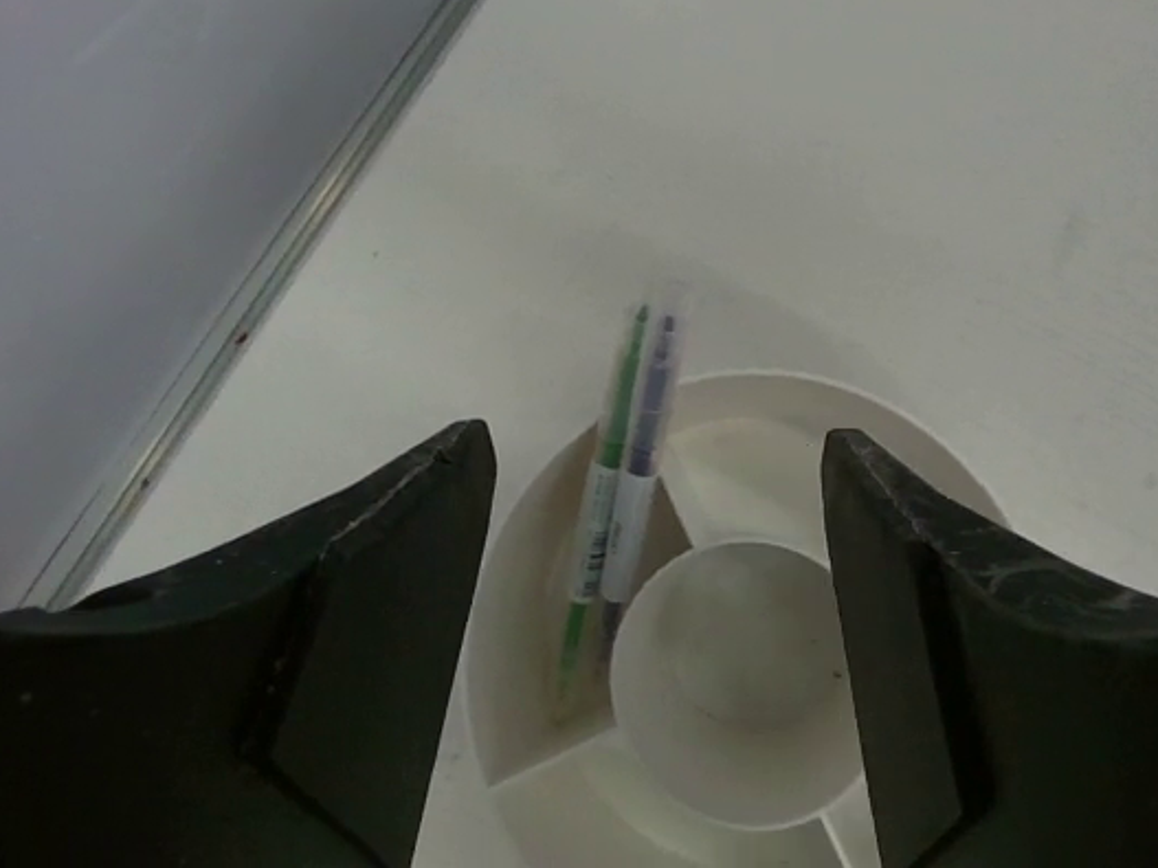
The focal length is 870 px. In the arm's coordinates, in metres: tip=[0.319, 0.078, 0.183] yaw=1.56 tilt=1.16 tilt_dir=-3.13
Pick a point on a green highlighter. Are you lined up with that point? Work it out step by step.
Green highlighter: pixel (596, 510)
Where the gripper would land if lowered vertically: (703, 515)
Offset right in the picture ≈ -0.024 m
Offset up in the picture ≈ -0.004 m
Picture right, in the arm's axes = (cos(yaw), sin(yaw)) = (cos(1.56), sin(1.56)) = (0.011, 1.000)
Picture up, in the arm's axes = (-sin(yaw), cos(yaw)) = (-1.000, 0.011)
Move = offset right * picture right + offset up * picture up = -0.024 * (0.011, 1.000) + (-0.004) * (-1.000, 0.011) = (0.004, -0.024) m
New position = tip + move = (0.319, 0.078) + (0.004, -0.024) = (0.323, 0.054) m
Distance to move = sqrt(0.004^2 + (-0.024)^2) = 0.024 m
Lined up (within 0.02 m)? 0.024 >= 0.02, so no
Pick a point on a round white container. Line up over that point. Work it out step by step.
Round white container: pixel (724, 763)
Where the gripper would land if lowered vertically: (703, 515)
Offset right in the picture ≈ 0.008 m
Offset up in the picture ≈ -0.068 m
Picture right, in the arm's axes = (cos(yaw), sin(yaw)) = (cos(1.56), sin(1.56)) = (0.011, 1.000)
Picture up, in the arm's axes = (-sin(yaw), cos(yaw)) = (-1.000, 0.011)
Move = offset right * picture right + offset up * picture up = 0.008 * (0.011, 1.000) + (-0.068) * (-1.000, 0.011) = (0.068, 0.007) m
New position = tip + move = (0.319, 0.078) + (0.068, 0.007) = (0.387, 0.085) m
Distance to move = sqrt(0.068^2 + 0.007^2) = 0.068 m
Lined up already (within 0.02 m)? 0.068 >= 0.02, so no
